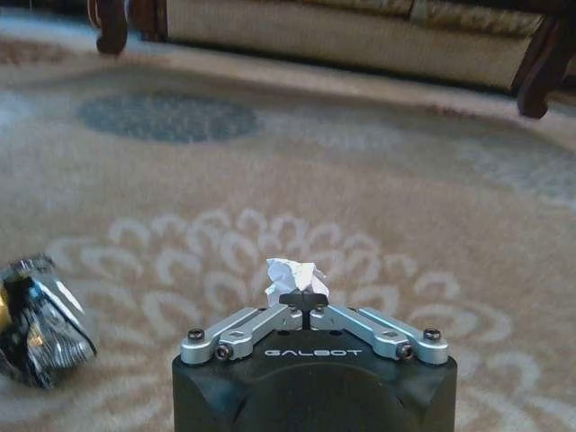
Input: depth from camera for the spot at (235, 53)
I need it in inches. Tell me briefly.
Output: Approximately 68.2 inches.
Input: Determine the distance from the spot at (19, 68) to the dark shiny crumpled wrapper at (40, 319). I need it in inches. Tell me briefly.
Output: Just about 39.7 inches.
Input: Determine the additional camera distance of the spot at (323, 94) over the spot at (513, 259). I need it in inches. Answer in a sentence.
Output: I'd say 28.7 inches.
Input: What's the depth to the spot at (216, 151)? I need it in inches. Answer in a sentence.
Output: The depth is 22.6 inches.
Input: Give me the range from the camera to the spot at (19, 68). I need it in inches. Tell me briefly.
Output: Depth: 35.8 inches.
